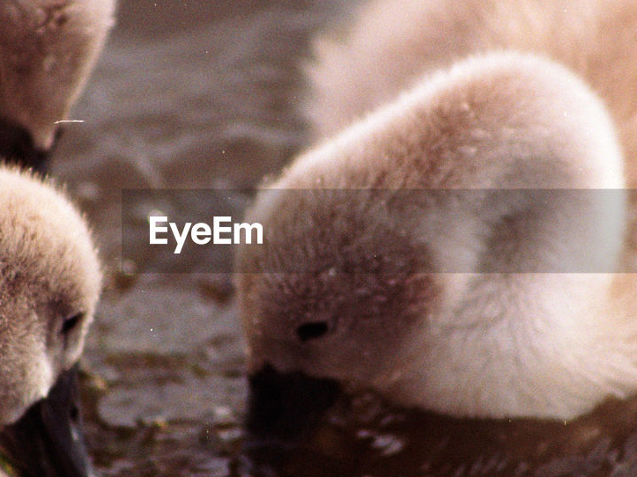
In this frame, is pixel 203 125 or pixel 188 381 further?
pixel 203 125

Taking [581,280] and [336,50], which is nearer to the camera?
[581,280]

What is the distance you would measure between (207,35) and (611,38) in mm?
1740

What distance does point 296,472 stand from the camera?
10.1ft

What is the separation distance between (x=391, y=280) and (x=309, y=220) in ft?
0.75

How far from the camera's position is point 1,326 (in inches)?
97.3

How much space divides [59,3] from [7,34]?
14 cm

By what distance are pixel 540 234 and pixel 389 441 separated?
62cm

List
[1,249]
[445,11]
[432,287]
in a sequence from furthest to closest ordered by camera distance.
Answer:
[445,11], [432,287], [1,249]

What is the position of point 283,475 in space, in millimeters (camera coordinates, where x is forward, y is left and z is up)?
(3079, 83, -559)

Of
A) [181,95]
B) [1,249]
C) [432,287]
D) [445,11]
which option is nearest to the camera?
[1,249]

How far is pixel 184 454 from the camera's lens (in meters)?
3.17

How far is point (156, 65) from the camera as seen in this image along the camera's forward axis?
4.63 m

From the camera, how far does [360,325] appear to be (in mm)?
2938

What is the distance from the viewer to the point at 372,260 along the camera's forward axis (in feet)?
9.42

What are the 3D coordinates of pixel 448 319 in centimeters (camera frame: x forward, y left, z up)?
(305, -30, -19)

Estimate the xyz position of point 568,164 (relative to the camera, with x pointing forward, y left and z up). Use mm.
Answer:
(3008, -574, 171)

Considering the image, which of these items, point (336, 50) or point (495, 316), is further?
point (336, 50)

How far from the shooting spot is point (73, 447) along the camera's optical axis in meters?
2.79

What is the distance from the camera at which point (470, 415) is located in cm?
315

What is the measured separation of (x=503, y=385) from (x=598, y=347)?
258mm

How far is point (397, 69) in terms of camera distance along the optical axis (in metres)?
3.67

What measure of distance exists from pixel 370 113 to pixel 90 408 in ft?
3.35
